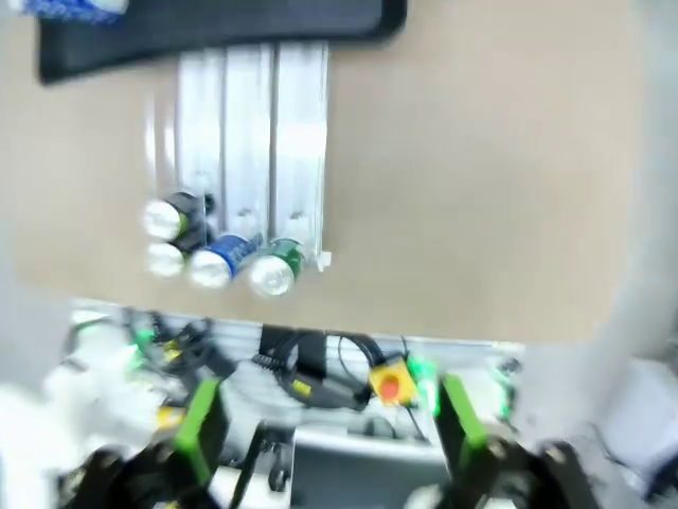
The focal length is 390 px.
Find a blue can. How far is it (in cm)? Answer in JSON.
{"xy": [217, 264], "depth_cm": 42.6}
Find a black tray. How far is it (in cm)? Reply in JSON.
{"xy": [154, 29], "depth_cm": 44.2}
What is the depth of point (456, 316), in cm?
57.2
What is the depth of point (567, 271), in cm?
52.8
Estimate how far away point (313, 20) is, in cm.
43.0
